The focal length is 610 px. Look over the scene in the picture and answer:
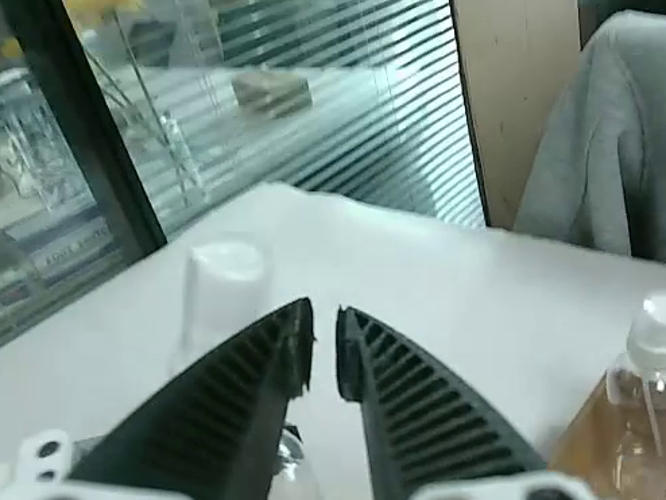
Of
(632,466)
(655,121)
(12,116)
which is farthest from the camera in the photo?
(12,116)

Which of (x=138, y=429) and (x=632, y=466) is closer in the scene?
(x=138, y=429)

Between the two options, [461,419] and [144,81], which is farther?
[144,81]

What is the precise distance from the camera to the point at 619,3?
1.53 m

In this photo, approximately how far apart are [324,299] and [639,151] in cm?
32.3

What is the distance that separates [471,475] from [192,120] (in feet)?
2.84

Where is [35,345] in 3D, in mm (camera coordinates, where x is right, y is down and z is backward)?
(-312, 100, -656)

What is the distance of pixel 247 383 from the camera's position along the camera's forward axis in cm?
10.7

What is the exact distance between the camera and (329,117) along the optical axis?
1076 millimetres

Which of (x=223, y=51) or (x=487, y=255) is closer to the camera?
(x=487, y=255)

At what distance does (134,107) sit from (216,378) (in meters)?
0.79

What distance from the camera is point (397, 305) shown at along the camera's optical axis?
0.57 m

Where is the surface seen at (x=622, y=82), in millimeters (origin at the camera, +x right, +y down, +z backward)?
(243, -140, -499)

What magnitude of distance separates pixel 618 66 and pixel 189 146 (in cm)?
60.3

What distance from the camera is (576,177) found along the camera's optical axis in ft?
1.88

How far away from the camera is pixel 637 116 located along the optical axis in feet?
1.67

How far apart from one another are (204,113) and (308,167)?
229 millimetres

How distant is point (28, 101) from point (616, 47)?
0.65 metres

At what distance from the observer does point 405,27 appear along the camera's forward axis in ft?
3.78

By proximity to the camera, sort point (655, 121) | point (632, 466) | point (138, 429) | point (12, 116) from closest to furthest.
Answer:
1. point (138, 429)
2. point (632, 466)
3. point (655, 121)
4. point (12, 116)

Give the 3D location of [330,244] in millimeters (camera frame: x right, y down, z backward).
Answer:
(-2, -6, -686)

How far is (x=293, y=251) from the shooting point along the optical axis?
690mm

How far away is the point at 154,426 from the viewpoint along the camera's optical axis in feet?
0.31
